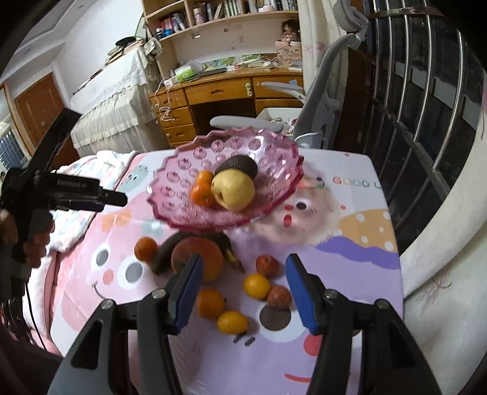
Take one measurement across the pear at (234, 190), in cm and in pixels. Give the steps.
True size ~ 7.2 cm
Edges: (214, 177), (251, 201)
Size in pixels = sqrt((251 - 214)**2 + (201 - 177)**2) = 44 px
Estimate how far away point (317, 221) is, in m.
0.288
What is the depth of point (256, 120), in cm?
52.7
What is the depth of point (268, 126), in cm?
50.7
